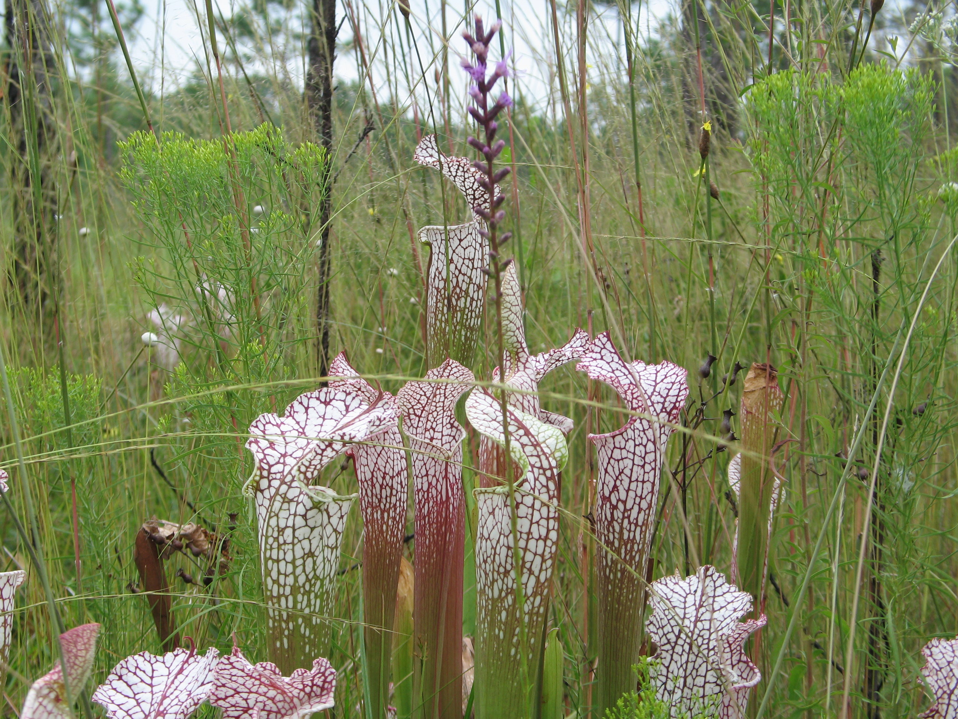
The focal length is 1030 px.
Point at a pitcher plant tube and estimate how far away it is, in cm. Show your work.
Location: (303, 514)
Endpoints: (287, 673), (316, 391)
Size in pixels = √((316 − 287)² + (673 − 391)²) = 283 px
Actual size ≈ 20.0 cm
Depth = focal length × actual size / size in pixels = 1030 × 20.0 / 283 = 72.8 cm
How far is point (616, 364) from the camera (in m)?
0.774
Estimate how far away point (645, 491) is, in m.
0.764
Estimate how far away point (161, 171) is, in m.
0.897
